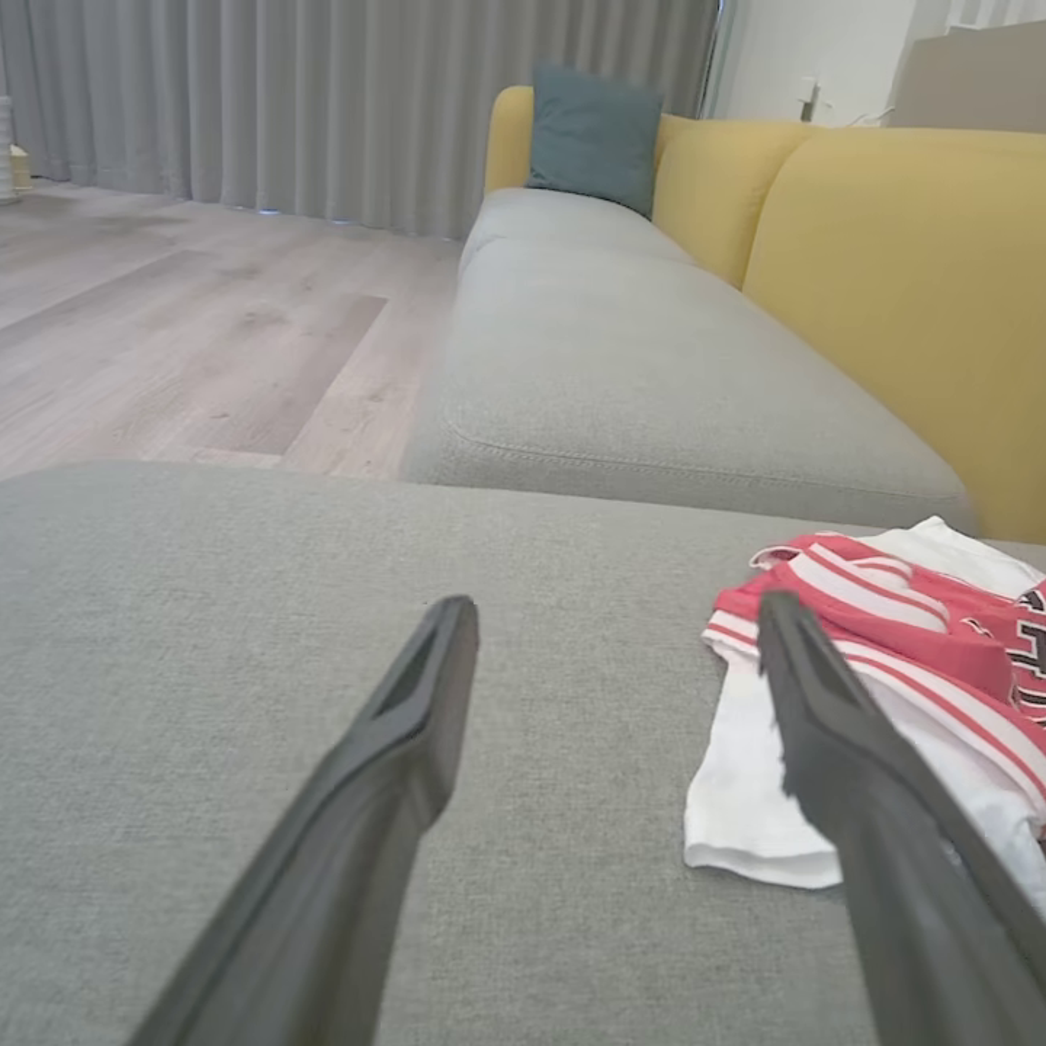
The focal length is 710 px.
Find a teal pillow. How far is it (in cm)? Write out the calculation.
Location: (596, 114)
Opposite edges: (534, 123), (653, 154)
Apparent span = sqrt((653 - 534)^2 + (154 - 123)^2) = 123 px
True span ≈ 42.7 cm
Distance = focal length * true span / apparent span = 710 * 42.7 / 123 = 246.5 cm
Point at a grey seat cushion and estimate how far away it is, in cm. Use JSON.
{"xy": [3, 750], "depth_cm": 22.4}
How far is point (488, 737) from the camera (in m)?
0.257
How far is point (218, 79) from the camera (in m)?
2.965
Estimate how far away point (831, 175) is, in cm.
121.3
